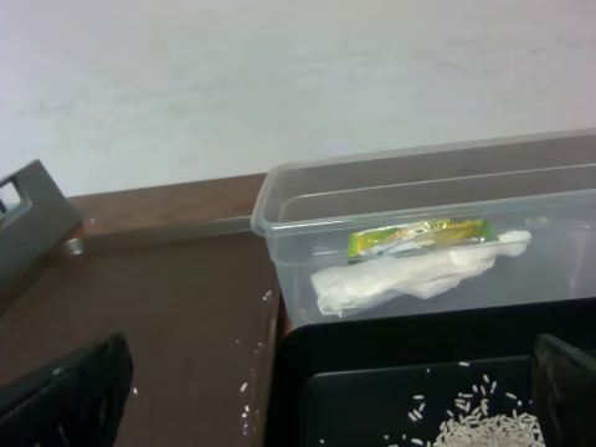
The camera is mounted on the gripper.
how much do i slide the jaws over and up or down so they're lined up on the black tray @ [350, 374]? 1.8 cm right, 14.7 cm down
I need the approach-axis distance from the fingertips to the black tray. 14.4 cm
